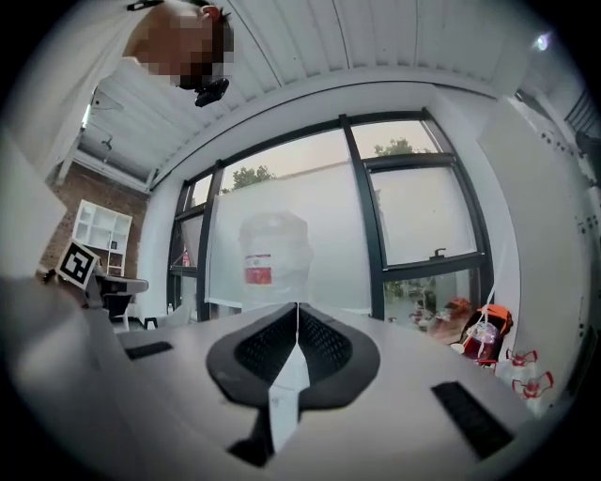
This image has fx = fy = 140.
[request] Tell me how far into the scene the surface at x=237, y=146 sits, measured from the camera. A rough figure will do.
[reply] Approx. 1.5 metres
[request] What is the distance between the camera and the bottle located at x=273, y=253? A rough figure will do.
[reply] Approx. 0.5 metres
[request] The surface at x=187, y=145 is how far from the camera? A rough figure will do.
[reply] Approx. 1.5 metres
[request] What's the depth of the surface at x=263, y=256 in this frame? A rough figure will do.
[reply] Approx. 0.5 metres
